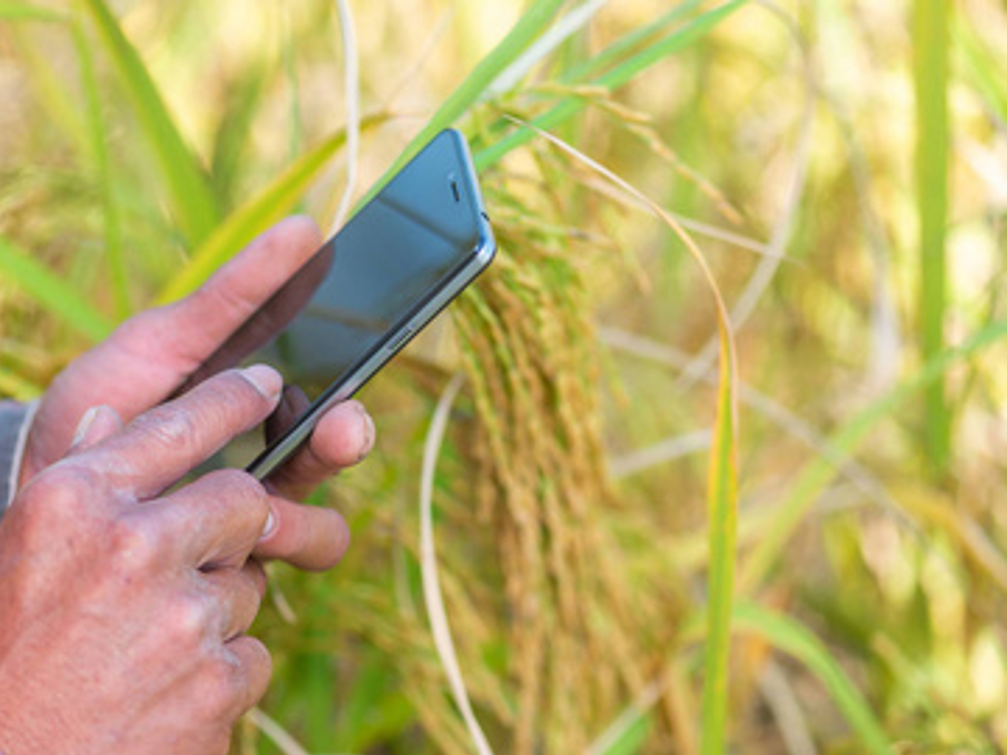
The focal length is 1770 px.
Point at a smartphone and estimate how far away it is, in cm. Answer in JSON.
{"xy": [365, 295], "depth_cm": 60.6}
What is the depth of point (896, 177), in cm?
91.2
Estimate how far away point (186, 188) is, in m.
0.689
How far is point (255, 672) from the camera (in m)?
0.565
